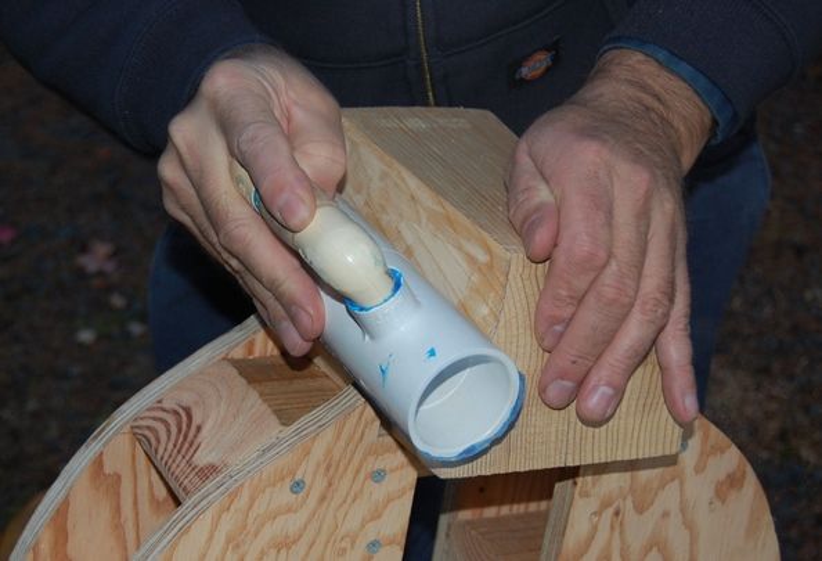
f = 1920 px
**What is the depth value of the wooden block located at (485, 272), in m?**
0.883 meters

